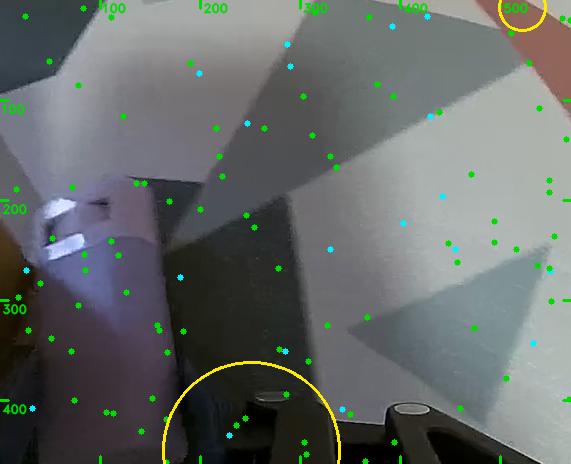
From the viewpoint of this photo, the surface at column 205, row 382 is 115mm away.
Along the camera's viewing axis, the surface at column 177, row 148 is 244mm out.
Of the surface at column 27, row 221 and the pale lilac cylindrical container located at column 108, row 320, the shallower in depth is the pale lilac cylindrical container located at column 108, row 320.
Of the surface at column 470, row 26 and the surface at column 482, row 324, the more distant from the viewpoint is the surface at column 470, row 26.
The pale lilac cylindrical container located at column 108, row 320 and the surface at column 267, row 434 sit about 52mm from each other.
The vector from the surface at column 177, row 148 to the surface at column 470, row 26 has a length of 145mm.
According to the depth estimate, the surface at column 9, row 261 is 180mm from the camera.
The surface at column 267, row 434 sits 96mm from the camera.
